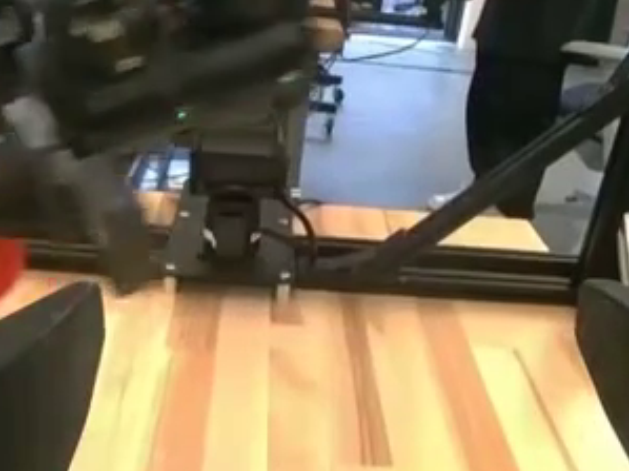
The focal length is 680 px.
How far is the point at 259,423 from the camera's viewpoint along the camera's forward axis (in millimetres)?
506

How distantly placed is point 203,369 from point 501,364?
254 millimetres

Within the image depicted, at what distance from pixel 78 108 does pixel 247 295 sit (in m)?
0.400

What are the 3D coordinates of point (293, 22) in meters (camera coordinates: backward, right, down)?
(-0.296, -0.009, -0.095)

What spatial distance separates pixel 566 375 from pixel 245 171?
32.9 centimetres

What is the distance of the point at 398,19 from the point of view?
2107mm

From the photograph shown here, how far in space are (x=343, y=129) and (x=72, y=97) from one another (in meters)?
3.124

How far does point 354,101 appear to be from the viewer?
3.717 meters

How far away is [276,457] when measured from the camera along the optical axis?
48.0 centimetres

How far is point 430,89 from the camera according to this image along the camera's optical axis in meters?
4.064

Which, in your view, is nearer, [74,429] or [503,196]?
[74,429]

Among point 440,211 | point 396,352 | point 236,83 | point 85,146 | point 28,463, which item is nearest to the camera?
point 28,463

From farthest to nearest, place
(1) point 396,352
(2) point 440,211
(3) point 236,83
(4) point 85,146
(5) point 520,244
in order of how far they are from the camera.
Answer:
(5) point 520,244
(2) point 440,211
(1) point 396,352
(3) point 236,83
(4) point 85,146

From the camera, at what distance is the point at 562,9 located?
64.12 inches

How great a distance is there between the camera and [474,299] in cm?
67.9

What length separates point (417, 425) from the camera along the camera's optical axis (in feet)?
1.712

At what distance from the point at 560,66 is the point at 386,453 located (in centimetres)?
145.1

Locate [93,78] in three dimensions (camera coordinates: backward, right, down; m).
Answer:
(-0.257, -0.086, -0.061)

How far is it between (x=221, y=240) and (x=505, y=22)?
4.281 feet

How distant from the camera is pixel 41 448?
3.33 inches

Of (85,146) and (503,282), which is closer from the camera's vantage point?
(85,146)

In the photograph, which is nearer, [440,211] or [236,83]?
[236,83]

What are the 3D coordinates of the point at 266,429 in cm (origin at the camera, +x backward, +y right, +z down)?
(-50.0, -3.5, 14.0)
